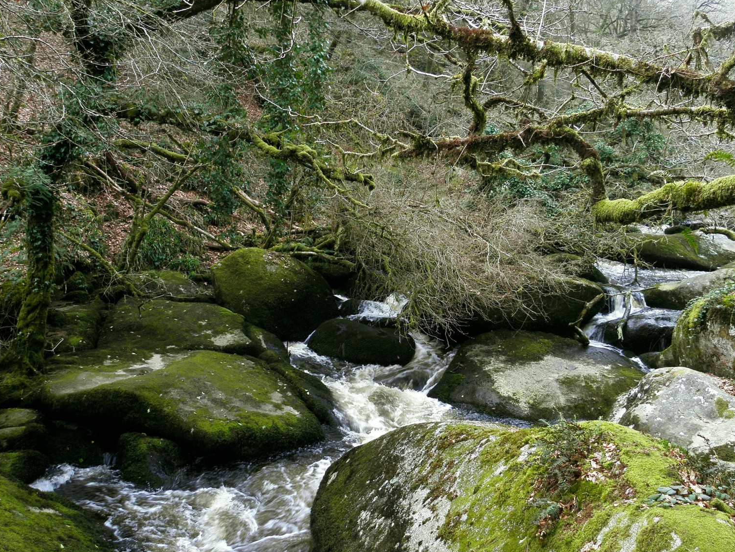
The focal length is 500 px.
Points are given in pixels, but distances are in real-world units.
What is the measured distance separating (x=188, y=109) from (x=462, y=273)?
5.74 metres

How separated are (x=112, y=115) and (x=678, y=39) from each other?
46.6 feet

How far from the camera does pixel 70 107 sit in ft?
21.5

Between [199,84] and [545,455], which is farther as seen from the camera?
[199,84]

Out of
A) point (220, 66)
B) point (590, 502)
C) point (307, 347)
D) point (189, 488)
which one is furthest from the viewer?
point (307, 347)

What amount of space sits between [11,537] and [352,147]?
979cm

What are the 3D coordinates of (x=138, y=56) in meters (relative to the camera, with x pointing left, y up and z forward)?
(3.49, 3.37, 7.84)

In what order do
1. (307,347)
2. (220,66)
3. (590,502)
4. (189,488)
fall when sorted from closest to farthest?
(590,502), (189,488), (220,66), (307,347)

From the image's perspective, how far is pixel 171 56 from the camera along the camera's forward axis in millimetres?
7517

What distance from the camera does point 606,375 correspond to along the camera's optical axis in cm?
866

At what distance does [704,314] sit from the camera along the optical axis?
7670 millimetres

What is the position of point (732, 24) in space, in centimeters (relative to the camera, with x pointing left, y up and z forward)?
(-310, 213, 401)

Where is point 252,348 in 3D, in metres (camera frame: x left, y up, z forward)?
(1.91, -1.20, 8.58)

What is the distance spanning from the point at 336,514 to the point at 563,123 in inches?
177

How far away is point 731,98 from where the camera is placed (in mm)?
3407

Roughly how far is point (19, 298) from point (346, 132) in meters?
6.54

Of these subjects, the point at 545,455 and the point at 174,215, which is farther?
the point at 174,215

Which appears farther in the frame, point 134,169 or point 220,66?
point 134,169

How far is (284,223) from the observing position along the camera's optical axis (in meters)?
12.1

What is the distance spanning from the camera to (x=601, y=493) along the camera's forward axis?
267cm

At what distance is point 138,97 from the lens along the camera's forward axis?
8.75 meters

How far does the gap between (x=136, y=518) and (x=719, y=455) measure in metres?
6.15

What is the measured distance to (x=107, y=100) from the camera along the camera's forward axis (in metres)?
7.20
